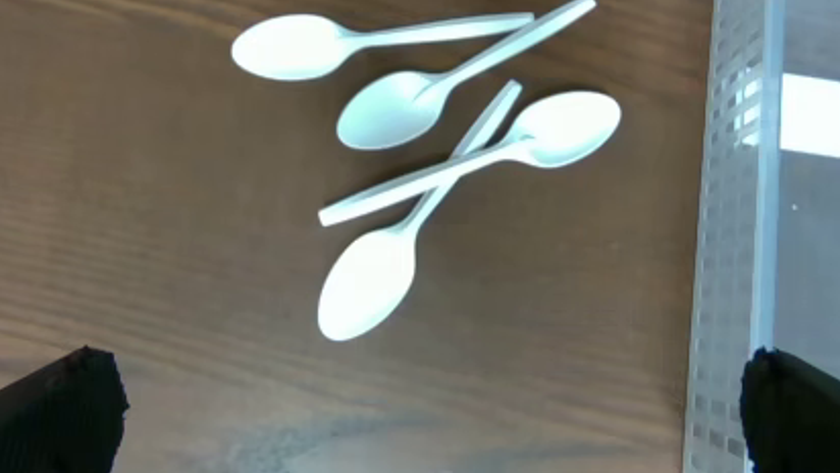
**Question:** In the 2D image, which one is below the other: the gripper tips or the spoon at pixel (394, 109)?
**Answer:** In the 2D image, the gripper tips are below the spoon at pixel (394, 109).

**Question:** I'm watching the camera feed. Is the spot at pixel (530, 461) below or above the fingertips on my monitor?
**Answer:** The spot at pixel (530, 461) appears below the fingertips in the image.

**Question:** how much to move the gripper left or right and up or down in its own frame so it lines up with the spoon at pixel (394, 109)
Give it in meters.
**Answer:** It's 0.015 m left and 0.064 m down in the gripper's frame.

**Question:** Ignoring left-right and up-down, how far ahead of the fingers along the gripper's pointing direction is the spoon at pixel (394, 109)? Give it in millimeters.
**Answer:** Approximately 258 mm.

